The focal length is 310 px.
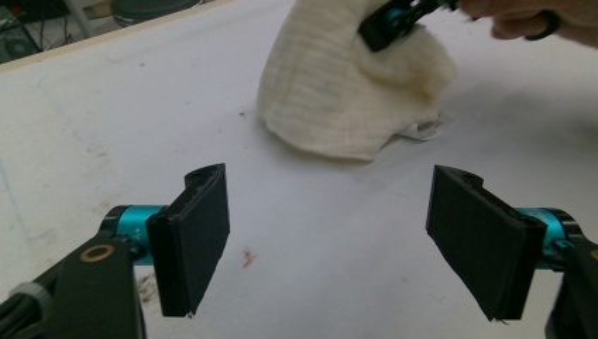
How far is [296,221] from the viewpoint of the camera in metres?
0.192

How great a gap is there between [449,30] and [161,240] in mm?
430

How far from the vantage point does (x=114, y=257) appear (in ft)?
0.207

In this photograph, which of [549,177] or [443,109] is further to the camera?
[443,109]

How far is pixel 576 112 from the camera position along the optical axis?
10.33 inches

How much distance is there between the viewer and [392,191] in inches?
8.12

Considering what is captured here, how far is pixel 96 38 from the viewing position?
1.263 ft

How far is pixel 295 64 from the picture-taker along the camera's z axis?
223 mm

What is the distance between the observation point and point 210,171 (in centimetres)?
9.9

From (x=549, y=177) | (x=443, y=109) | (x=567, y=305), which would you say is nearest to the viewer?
(x=567, y=305)

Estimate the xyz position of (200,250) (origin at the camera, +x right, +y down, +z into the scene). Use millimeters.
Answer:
(-26, 21, 81)

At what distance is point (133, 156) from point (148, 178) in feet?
0.102

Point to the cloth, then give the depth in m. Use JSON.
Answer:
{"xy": [339, 92], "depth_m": 0.228}

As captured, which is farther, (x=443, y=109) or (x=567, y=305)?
(x=443, y=109)

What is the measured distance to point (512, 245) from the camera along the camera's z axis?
69 millimetres

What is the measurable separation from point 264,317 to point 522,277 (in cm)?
11.9

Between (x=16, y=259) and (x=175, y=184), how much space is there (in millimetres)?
96

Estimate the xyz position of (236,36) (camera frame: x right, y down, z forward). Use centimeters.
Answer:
(-7.9, -16.7, 38.2)
